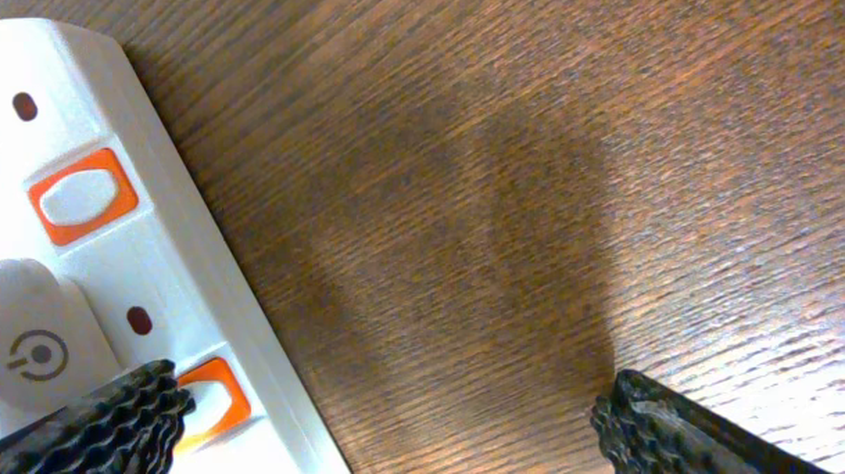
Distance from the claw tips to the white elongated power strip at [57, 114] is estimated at 9.7 cm.
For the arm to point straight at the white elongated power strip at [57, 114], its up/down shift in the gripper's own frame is 5.2 cm up.
